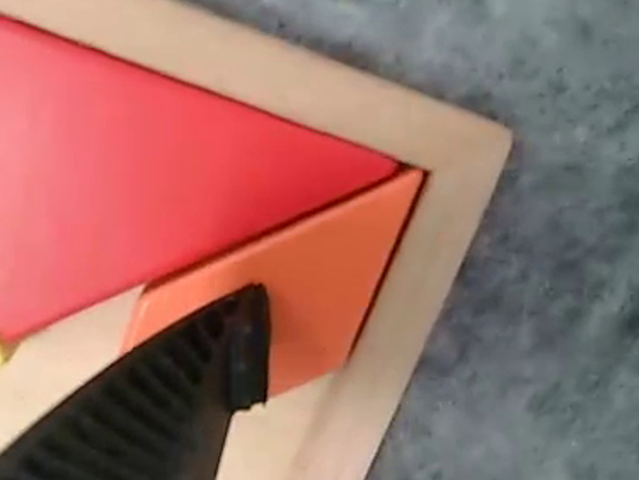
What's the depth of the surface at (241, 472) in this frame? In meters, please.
0.144m

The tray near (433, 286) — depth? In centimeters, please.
12.7cm

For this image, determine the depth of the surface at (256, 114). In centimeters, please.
11.5cm

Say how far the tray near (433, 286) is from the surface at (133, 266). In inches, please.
1.9in

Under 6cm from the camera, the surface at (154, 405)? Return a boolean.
false

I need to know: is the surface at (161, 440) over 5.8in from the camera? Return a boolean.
false

